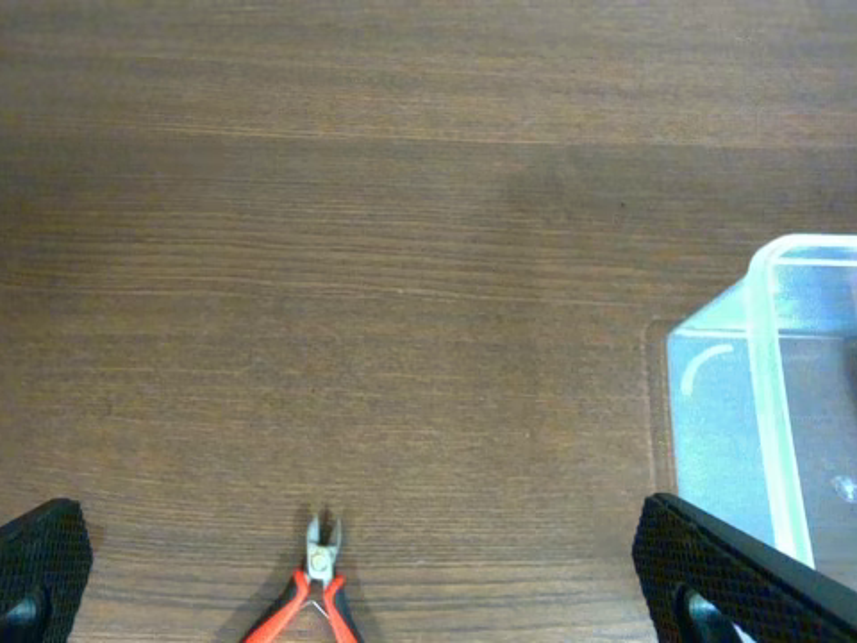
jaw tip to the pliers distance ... 202 millimetres
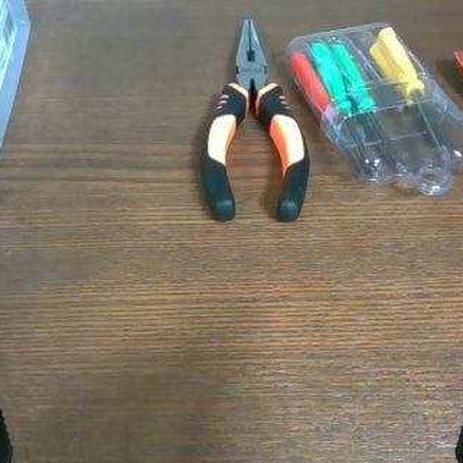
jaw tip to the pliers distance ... 229 millimetres
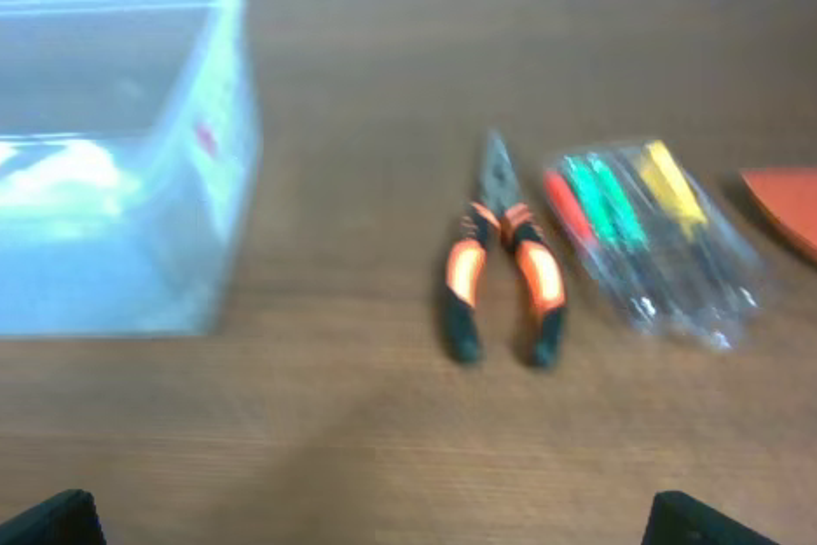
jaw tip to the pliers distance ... 237 millimetres
